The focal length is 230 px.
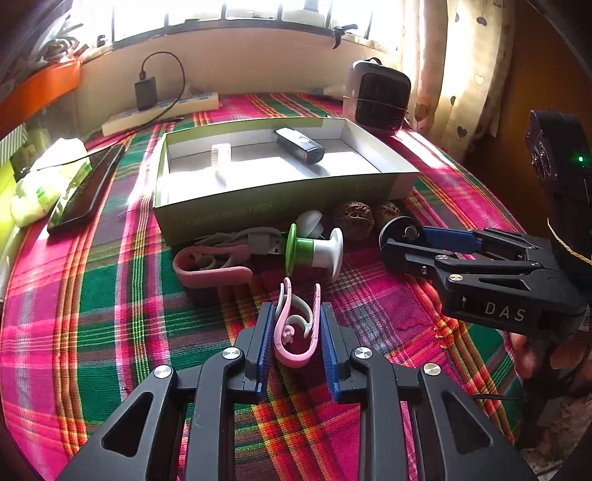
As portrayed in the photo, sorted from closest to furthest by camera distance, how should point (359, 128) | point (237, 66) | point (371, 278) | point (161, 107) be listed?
point (371, 278) → point (359, 128) → point (161, 107) → point (237, 66)

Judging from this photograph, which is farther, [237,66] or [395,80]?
[237,66]

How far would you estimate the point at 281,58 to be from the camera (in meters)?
0.431

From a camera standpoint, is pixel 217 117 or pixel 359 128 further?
pixel 217 117

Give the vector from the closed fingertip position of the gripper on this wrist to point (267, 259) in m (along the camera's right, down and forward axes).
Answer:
(-0.019, -0.029, 0.025)

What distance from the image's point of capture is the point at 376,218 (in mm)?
178

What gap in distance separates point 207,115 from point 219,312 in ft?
1.241

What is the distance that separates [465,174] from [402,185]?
0.272 metres

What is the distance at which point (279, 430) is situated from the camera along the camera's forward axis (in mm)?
88

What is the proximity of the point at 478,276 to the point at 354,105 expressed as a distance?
34.2cm

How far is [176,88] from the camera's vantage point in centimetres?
39.0

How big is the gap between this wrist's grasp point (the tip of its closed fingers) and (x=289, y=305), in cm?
1.9

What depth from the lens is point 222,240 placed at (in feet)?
0.489

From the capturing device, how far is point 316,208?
0.182 meters

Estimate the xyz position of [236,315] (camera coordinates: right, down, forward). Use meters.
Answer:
(-0.035, 0.037, 0.127)

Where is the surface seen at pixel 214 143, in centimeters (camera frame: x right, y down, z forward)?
(-9.7, -12.8, 23.7)

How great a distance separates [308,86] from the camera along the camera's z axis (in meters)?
0.516

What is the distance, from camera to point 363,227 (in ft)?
0.528

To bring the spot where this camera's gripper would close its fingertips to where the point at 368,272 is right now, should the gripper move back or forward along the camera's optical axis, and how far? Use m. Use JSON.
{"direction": "forward", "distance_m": 0.028}

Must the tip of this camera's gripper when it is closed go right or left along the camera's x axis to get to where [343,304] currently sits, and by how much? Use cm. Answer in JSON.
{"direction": "right", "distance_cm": 3.0}

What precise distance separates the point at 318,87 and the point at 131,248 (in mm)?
631

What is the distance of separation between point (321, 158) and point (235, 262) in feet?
0.550

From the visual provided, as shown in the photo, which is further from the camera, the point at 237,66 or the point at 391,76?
the point at 237,66

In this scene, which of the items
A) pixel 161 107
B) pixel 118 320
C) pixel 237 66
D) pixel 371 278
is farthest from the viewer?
pixel 237 66

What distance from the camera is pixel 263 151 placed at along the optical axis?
0.250 metres

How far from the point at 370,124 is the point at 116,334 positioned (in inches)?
16.88

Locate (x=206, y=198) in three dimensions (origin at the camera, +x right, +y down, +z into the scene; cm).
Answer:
(-5.6, -3.4, 13.2)
